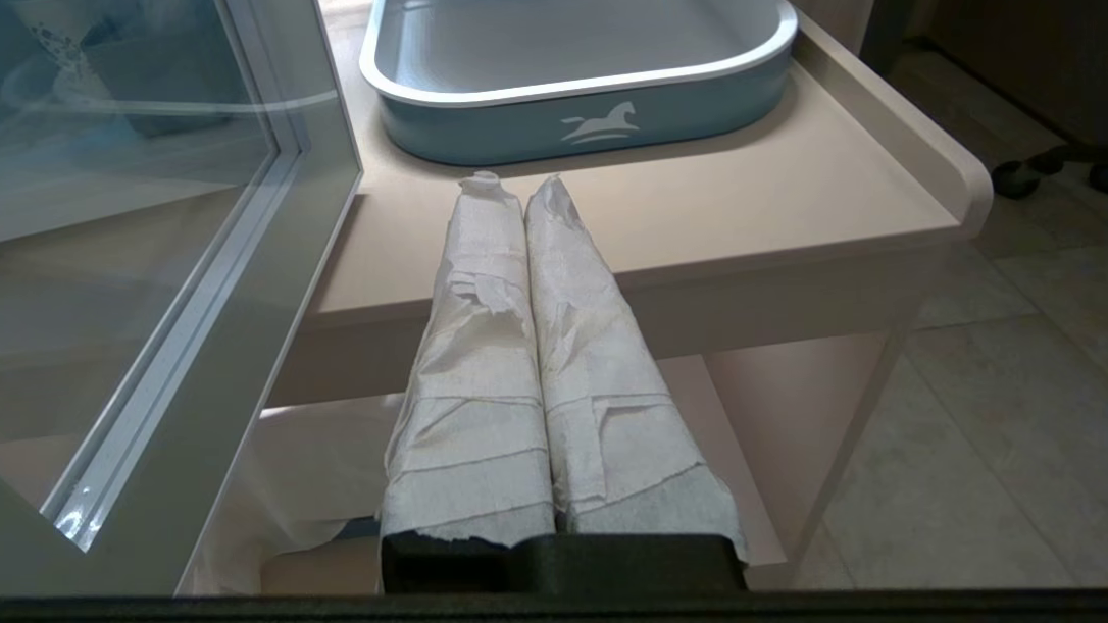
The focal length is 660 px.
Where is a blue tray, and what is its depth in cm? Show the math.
Position in the image: (584, 113)
Edge pixels: (360, 71), (792, 11)
Apparent size = sqrt((792 - 360)^2 + (71 - 11)^2) = 436 px
Actual size: about 33.9 cm
Depth = focal length * actual size / apparent size = 660 * 33.9 / 436 = 51.3 cm
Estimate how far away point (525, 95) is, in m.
0.467
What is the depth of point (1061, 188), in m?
1.642
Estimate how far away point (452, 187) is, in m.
0.491
